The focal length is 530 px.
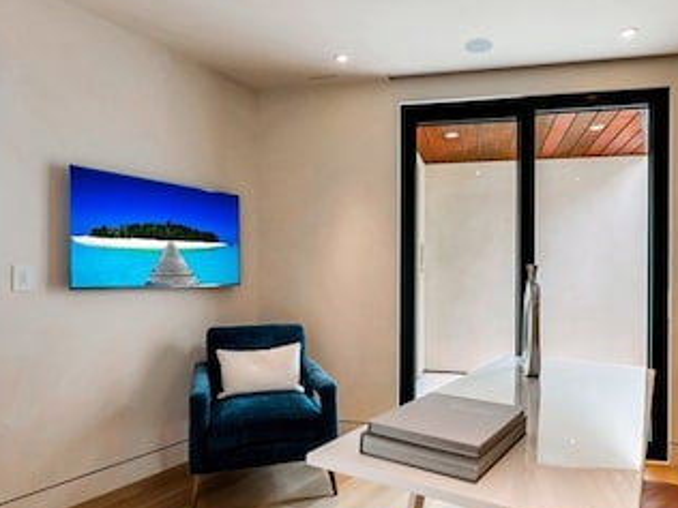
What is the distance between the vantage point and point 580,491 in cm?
99

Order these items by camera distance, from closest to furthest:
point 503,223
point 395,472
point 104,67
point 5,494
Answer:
point 395,472 < point 5,494 < point 104,67 < point 503,223

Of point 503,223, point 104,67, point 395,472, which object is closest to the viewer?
point 395,472

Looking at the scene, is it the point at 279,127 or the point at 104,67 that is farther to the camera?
the point at 279,127

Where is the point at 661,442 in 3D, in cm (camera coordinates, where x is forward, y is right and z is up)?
(300, 201, -117)

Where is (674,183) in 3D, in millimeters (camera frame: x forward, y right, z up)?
(3025, 2060, 426)

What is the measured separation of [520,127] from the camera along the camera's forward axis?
137 inches

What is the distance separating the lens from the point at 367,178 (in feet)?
12.2

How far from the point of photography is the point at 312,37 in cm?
304

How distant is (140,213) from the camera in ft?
10.1

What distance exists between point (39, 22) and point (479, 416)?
2.70m

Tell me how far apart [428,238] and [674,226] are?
5.15ft

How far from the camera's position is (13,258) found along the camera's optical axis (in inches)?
102

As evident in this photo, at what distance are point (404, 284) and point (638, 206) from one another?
1605 mm

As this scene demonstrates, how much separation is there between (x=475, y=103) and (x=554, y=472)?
2.94m

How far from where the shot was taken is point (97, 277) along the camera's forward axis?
2869 mm

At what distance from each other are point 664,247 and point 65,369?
3.44 metres

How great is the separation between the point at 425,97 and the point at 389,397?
2.09 m

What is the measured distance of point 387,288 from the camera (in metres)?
3.65

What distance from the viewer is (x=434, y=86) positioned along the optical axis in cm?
359

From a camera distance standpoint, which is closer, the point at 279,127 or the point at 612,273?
the point at 612,273

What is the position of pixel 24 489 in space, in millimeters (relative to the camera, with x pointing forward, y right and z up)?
(2558, -1429, -1103)

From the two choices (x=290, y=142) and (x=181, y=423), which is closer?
(x=181, y=423)
